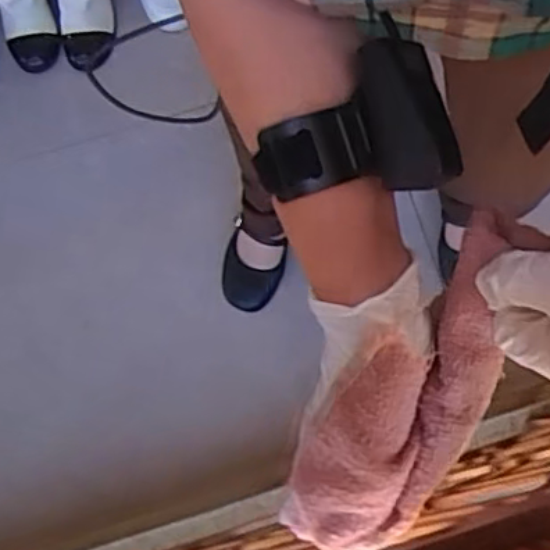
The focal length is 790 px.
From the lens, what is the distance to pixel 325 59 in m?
0.361

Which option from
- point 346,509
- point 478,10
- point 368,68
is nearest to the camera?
point 368,68

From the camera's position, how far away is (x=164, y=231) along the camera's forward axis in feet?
4.462

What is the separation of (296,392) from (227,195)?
1.169 ft

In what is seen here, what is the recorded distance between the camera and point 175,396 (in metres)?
1.309

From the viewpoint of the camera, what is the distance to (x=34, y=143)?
135.6 centimetres

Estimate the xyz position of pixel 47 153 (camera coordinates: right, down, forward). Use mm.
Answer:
(-384, -207, 1351)

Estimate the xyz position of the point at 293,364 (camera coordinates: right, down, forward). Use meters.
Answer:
(0.032, 0.146, 1.332)

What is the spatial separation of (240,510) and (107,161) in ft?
2.097

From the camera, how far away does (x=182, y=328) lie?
1335 mm

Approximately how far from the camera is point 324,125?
361 mm

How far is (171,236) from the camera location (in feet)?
4.462

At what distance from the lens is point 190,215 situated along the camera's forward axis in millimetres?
1369

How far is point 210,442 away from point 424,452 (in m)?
0.924

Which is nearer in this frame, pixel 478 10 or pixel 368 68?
pixel 368 68

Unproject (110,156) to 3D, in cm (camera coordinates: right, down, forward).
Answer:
(-28.2, -20.5, 136.4)

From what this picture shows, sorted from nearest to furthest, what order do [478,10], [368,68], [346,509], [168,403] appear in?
[368,68] < [346,509] < [478,10] < [168,403]

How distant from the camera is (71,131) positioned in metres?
1.361

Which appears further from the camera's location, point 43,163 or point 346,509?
point 43,163

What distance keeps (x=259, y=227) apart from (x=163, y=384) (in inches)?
12.89

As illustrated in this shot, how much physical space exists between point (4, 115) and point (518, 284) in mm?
1198

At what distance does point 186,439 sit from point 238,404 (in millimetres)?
96
